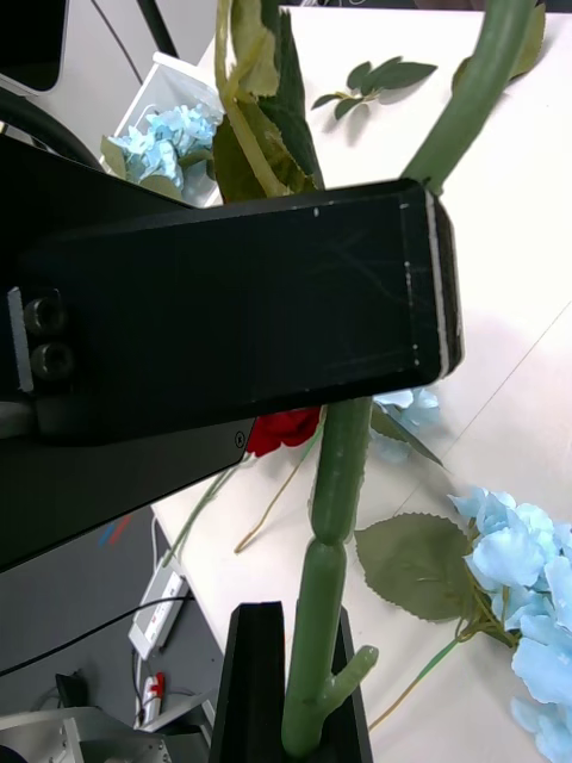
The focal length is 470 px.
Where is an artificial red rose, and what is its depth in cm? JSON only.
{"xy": [271, 433], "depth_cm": 49.6}
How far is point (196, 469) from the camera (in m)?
0.104
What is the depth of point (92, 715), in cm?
53.0
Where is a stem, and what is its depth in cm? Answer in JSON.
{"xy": [473, 97], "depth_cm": 5.5}
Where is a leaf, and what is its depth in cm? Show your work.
Pixel: (422, 565)
Edge pixels: (409, 513), (418, 617)
Span in the image = sqrt((418 - 409)^2 + (617 - 513)^2) = 104 px
True span: about 8.2 cm
Distance = focal length * true span / span in the image = 470 * 8.2 / 104 = 37.1 cm
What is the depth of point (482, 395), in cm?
40.3
